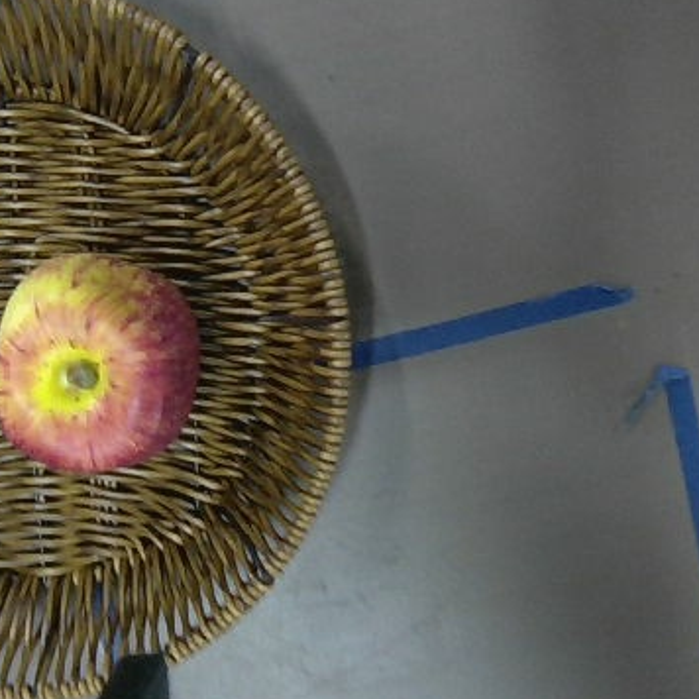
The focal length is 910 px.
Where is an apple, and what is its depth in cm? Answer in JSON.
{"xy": [97, 350], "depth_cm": 27.6}
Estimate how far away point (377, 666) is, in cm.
35.7
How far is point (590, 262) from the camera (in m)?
0.34
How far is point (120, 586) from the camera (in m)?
0.34
